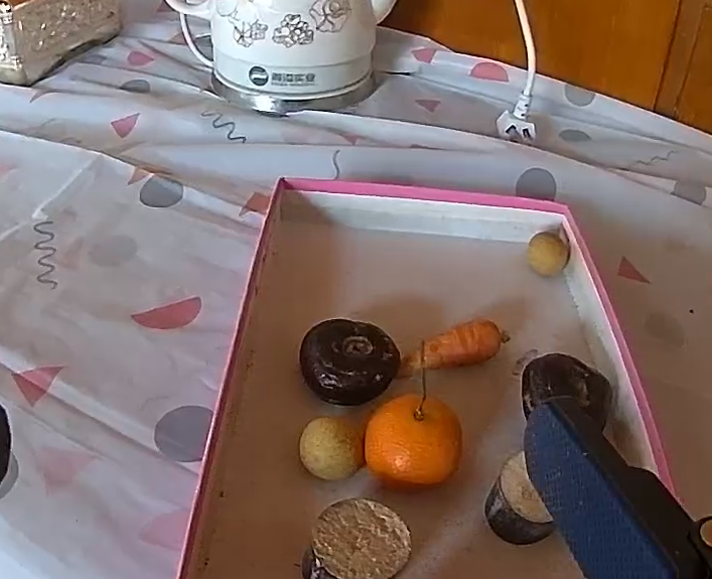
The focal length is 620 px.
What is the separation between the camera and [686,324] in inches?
14.26

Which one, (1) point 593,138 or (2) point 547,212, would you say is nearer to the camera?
(2) point 547,212

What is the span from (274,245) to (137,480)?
16.8 cm

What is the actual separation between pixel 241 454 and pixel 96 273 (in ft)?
0.501

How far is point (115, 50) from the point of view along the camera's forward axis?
596 mm

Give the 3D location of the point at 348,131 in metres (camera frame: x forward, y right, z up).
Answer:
(0.486, -0.004, 0.126)

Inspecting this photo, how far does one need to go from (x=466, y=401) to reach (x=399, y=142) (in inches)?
9.40

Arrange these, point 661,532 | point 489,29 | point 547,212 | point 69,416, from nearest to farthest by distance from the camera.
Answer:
1. point 661,532
2. point 69,416
3. point 547,212
4. point 489,29

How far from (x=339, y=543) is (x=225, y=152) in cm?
31.2

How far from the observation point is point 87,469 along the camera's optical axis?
0.241m

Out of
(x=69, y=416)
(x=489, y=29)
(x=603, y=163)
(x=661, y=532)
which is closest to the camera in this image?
(x=661, y=532)

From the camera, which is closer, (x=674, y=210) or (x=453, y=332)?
(x=453, y=332)

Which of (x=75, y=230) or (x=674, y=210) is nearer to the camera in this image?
(x=75, y=230)

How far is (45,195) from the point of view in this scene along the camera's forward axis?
0.392 meters

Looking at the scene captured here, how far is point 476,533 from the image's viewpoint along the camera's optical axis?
24.1cm

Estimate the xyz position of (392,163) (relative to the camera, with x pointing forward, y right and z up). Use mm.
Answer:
(433, 27, 88)

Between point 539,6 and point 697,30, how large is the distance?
0.161 metres

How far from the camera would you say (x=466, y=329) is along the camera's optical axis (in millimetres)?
303

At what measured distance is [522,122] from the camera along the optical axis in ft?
1.596

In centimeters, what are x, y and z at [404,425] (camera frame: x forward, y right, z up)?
(24.0, 2.0, -5.4)

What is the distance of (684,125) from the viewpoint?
1.716 ft

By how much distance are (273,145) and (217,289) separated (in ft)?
0.477

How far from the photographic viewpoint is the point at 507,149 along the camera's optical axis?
43.7 centimetres
